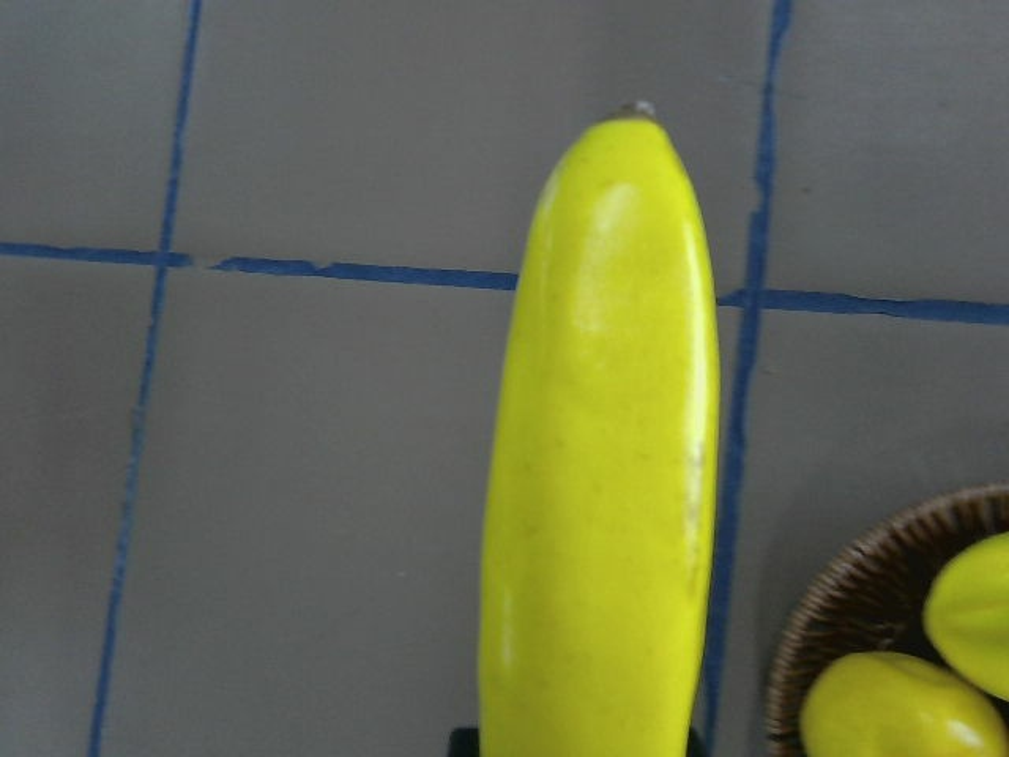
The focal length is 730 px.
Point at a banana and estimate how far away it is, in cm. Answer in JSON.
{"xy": [601, 489], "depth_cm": 12.1}
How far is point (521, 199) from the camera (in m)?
0.431
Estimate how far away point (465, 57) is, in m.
0.451
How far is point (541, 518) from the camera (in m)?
0.123
